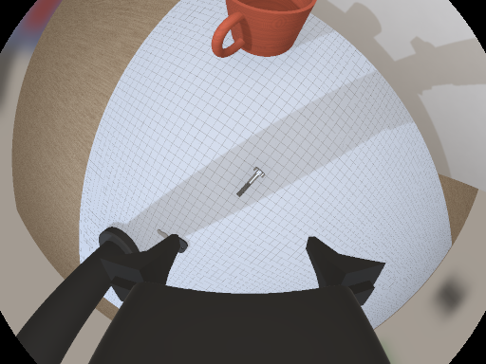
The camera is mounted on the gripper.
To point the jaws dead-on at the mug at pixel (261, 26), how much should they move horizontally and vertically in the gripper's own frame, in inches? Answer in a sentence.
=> Getting the TCP in line with the mug at pixel (261, 26) takes 0.6 inches right and 6.3 inches up.
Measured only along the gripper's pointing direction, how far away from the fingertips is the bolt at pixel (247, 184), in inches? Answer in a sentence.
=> The approach-axis offset between the TCP and the bolt at pixel (247, 184) is 4.0 inches.
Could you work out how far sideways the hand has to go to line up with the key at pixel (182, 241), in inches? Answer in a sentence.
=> The side-to-side move that centers the gripper on the key at pixel (182, 241) is 3.4 inches left.
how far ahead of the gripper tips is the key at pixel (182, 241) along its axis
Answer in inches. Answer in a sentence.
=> Depth-wise, along the approach, the key at pixel (182, 241) lies in front of the fingers by 4.2 inches.
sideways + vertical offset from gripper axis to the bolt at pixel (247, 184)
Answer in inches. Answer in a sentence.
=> Lining up the fingers on the bolt at pixel (247, 184) means moving them 0.1 inches right and 0.3 inches up.
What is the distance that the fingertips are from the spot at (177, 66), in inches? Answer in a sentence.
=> The straight-line distance between the gripper tips and the spot at (177, 66) is 8.1 inches.
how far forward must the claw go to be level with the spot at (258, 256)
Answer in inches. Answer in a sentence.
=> The gripper's remaining advance to be level with the spot at (258, 256) is 4.3 inches.
